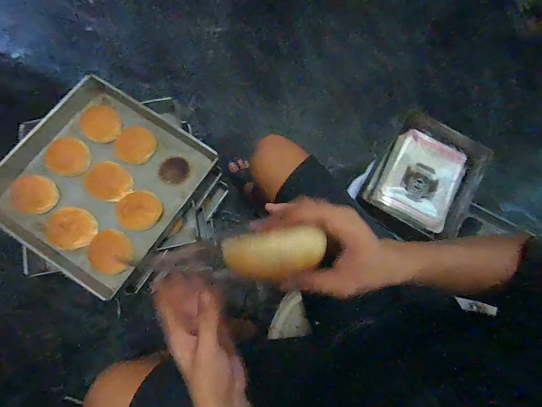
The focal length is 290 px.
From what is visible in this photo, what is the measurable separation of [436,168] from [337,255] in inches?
21.20

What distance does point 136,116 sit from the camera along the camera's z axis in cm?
78.2

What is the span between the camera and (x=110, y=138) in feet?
2.488

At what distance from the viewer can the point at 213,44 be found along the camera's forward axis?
1194mm

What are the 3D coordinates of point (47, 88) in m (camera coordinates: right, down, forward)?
(-0.907, -0.468, 1.169)

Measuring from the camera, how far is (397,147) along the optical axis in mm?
705

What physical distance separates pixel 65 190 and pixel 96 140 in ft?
0.480

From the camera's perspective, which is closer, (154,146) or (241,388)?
(241,388)

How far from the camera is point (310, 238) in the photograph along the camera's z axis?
0.814 ft

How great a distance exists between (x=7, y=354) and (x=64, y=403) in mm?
178

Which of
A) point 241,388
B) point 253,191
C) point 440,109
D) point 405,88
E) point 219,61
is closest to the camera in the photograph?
point 241,388

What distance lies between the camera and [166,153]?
80.6cm

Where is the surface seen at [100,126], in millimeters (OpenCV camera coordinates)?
(-444, -200, 750)

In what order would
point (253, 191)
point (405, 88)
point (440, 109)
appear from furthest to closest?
point (253, 191) → point (405, 88) → point (440, 109)

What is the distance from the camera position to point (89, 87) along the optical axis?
2.410ft

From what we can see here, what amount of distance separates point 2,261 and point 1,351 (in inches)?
10.29

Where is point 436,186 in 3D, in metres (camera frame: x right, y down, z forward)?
(0.387, -0.040, 0.676)

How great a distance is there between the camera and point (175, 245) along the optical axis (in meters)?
0.736

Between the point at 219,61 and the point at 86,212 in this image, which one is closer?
the point at 86,212

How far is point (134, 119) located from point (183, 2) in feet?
3.367

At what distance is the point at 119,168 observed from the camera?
70.1 cm

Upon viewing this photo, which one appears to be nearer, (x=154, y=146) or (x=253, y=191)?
(x=154, y=146)

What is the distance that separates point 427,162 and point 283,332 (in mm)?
511
